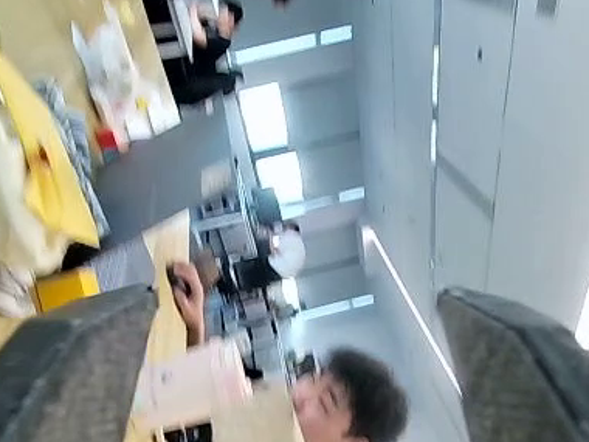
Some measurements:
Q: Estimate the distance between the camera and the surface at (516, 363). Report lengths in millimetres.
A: 67 mm
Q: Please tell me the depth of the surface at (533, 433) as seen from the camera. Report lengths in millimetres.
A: 61 mm
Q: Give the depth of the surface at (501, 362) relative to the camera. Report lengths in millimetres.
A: 71 mm
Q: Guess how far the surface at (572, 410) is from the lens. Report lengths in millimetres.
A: 56 mm
